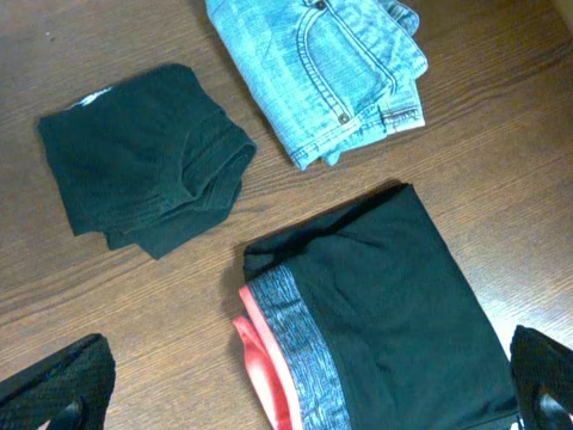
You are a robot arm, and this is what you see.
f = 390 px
> what depth is the spot at (343, 329) at
0.315 m
> Of the two, the spot at (344, 330) and the spot at (492, 91), which is closest to the camera?
the spot at (344, 330)
> Please determine how far apart the spot at (88, 313) and the spot at (214, 229) are.
0.132 m
> Based on this photo, what's the distance between the spot at (406, 327) and the spot at (344, 330)?
0.058 m
> Which one is farther, camera-wise: the spot at (521, 90) or the spot at (406, 327)?
the spot at (521, 90)
> Depth of the spot at (88, 313) from the viewer?
0.348 m
> In three-dimensional space, how far apart are the spot at (343, 329) and the spot at (521, 90)?
0.305 m
